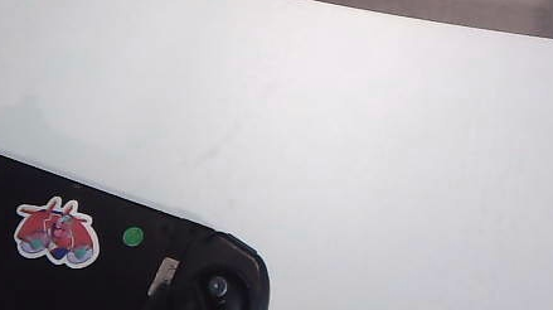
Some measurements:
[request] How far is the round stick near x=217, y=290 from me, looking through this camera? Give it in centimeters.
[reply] 24.3
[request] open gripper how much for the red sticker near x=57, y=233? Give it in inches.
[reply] 1.6
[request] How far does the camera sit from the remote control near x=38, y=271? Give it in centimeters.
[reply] 26.7
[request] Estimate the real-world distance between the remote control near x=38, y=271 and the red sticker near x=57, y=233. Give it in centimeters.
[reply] 1.9
